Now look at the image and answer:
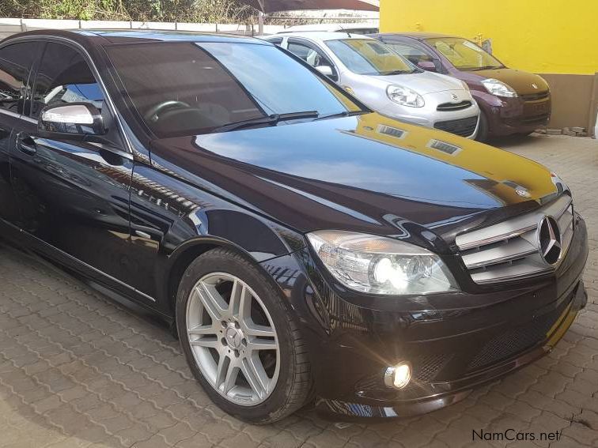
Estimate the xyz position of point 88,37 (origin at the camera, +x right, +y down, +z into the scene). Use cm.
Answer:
(-118, -105, 354)

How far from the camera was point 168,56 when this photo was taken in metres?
3.54

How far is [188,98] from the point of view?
3344 millimetres

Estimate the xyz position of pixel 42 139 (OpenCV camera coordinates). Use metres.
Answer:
(-1.46, -0.48, 3.58)

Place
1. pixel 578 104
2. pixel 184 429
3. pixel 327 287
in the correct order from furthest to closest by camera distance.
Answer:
pixel 578 104
pixel 184 429
pixel 327 287

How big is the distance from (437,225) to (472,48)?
879 cm

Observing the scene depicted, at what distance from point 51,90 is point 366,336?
2.53 metres

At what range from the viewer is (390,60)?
360 inches

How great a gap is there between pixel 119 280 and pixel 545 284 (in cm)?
204

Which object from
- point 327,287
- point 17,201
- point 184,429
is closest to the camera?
point 327,287

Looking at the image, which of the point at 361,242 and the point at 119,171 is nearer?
the point at 361,242

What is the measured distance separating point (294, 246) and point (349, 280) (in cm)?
25

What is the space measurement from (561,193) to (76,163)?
95.5 inches

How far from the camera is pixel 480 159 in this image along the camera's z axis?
3.09 m

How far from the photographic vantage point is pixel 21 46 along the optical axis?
4109 mm

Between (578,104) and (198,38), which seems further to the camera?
(578,104)

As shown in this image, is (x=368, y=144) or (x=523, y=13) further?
(x=523, y=13)

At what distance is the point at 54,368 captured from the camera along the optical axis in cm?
324

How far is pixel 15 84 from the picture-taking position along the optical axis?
4.04 m

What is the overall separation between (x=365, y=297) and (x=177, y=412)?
1.15 m

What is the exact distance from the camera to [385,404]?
233 centimetres

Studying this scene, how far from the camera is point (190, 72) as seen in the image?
3.49m

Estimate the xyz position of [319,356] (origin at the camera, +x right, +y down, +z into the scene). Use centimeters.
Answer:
(7, 49, 233)
